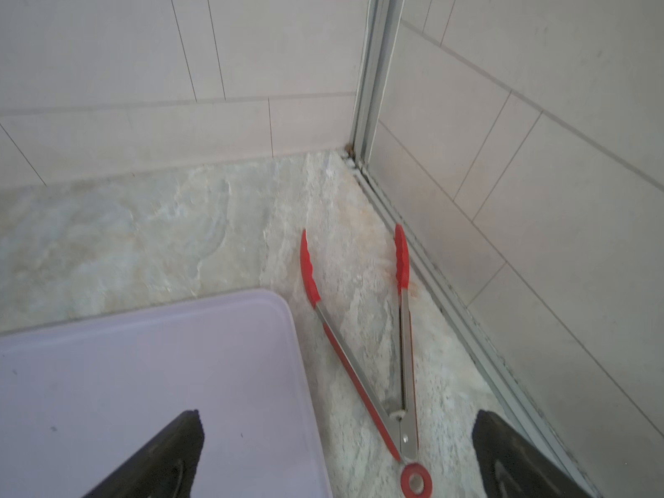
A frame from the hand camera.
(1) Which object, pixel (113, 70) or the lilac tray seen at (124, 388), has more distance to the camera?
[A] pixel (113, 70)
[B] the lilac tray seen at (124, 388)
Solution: A
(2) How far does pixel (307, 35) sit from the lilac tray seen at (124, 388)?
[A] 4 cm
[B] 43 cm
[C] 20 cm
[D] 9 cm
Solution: B
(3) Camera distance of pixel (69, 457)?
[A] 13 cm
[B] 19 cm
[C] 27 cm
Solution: B
